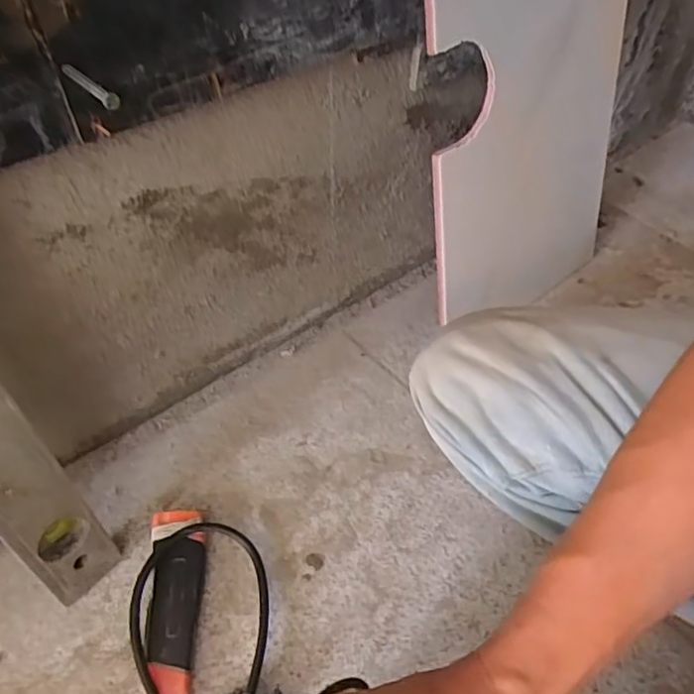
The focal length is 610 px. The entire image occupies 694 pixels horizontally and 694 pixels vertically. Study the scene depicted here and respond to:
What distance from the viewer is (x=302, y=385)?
21.95 inches

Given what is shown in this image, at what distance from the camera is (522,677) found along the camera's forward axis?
0.902 ft

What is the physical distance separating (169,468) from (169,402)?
6.0 centimetres

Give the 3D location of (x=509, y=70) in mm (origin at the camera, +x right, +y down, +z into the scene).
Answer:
(125, -212, 466)

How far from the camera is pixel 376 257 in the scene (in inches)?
24.04

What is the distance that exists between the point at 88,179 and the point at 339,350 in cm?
28.9

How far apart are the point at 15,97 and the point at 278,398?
317mm

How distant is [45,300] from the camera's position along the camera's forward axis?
1.279 ft

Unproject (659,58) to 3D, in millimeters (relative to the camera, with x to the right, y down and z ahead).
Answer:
(390, -359, 757)

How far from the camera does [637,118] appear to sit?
819mm

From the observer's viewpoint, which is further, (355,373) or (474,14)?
(355,373)

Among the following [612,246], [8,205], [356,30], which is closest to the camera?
[8,205]

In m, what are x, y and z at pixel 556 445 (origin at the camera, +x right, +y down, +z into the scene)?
(0.128, 0.060, 0.370)

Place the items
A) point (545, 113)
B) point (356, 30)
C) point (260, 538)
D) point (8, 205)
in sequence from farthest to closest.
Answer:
point (545, 113) → point (260, 538) → point (356, 30) → point (8, 205)

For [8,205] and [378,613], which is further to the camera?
[378,613]

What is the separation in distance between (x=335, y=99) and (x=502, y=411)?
0.848 ft

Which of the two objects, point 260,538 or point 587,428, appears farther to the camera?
point 260,538

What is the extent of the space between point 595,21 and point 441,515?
0.429 m

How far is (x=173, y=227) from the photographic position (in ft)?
1.385

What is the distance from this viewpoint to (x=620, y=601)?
0.280 metres

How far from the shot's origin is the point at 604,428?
0.353 meters

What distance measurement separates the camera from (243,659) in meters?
0.405

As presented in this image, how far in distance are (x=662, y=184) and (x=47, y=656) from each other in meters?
0.836
